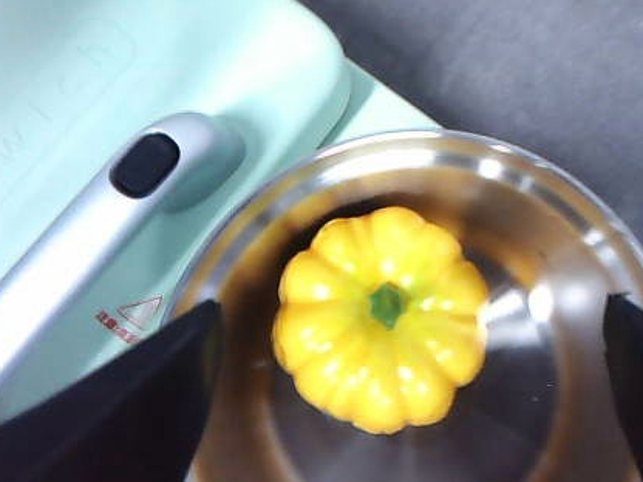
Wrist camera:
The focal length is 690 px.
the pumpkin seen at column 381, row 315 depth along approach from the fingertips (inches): 3.8
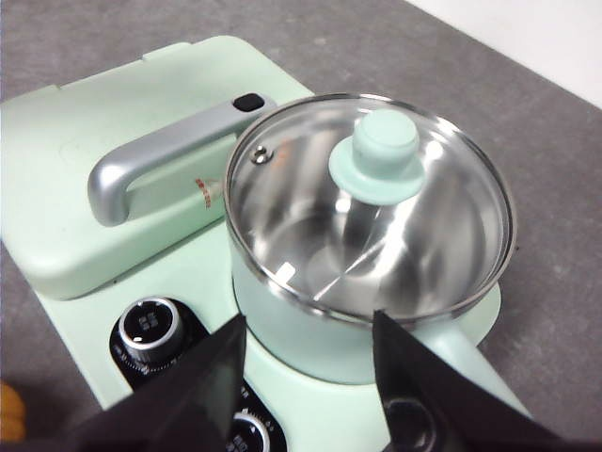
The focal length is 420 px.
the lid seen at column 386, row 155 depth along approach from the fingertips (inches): 3.4
